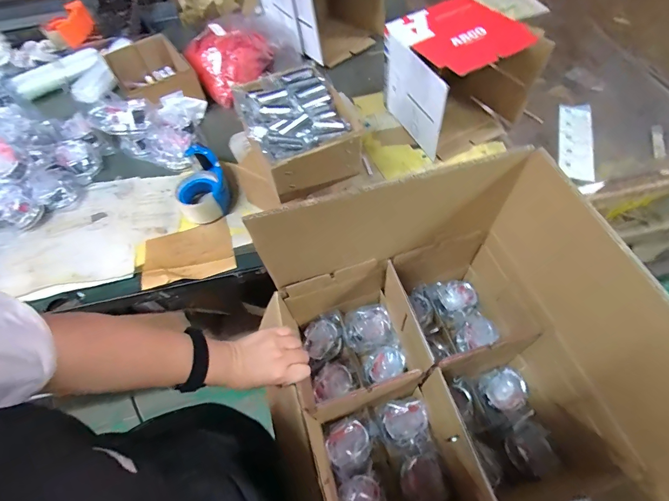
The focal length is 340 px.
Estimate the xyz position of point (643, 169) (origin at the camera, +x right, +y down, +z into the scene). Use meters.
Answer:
(0.582, -0.153, 0.647)

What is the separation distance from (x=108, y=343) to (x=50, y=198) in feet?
1.604

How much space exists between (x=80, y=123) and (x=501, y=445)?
1012 mm

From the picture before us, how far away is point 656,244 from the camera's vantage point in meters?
1.082

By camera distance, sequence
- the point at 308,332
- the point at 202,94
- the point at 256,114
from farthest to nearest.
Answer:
1. the point at 202,94
2. the point at 308,332
3. the point at 256,114

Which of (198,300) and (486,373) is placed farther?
(198,300)

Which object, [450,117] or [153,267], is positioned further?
[450,117]

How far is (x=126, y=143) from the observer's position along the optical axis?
740 millimetres

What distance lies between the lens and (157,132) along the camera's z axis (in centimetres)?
69.5

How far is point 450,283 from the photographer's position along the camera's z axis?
0.681 metres

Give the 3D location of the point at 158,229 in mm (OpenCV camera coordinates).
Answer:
(-327, -40, 640)

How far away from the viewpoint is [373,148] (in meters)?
0.713

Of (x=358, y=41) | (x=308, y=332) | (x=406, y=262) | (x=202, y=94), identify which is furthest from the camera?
(x=358, y=41)

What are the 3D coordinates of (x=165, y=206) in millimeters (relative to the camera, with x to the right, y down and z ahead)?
(-331, -86, 672)

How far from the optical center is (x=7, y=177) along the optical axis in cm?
62.8

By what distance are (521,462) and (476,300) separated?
269 mm

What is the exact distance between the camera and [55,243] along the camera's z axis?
0.634m

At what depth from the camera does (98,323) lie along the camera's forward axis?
336 mm

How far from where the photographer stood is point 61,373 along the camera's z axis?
0.303 m

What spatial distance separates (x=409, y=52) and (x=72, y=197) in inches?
27.48

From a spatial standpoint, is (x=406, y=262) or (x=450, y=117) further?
(x=450, y=117)

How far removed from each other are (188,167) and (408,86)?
1.510 feet

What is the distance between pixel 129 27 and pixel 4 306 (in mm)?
1081
